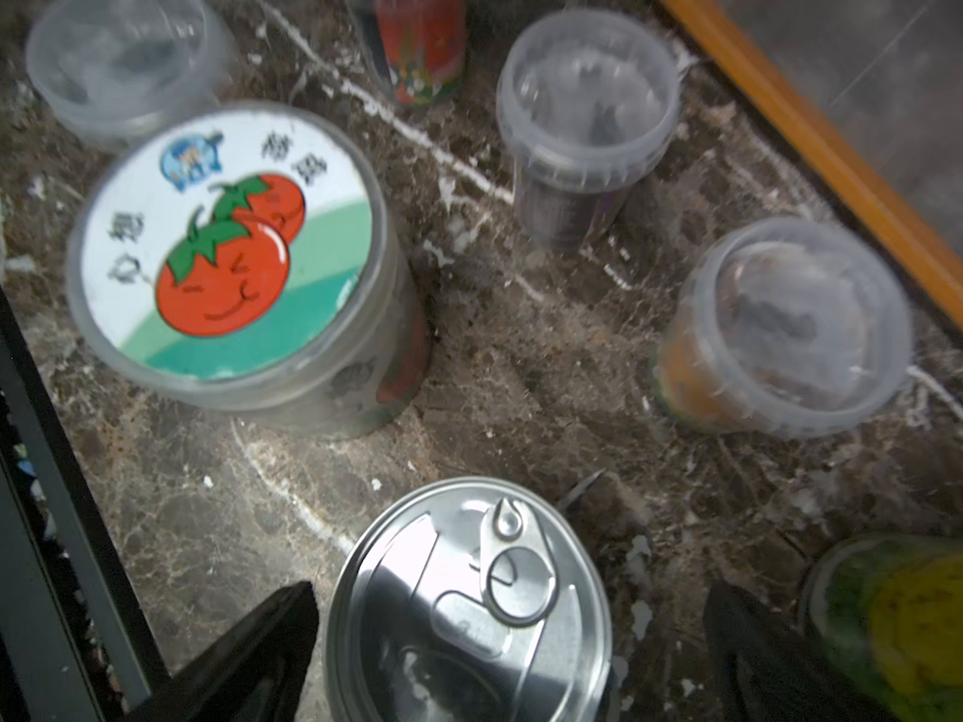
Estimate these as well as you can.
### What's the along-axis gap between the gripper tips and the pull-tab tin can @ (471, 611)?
0.006 m

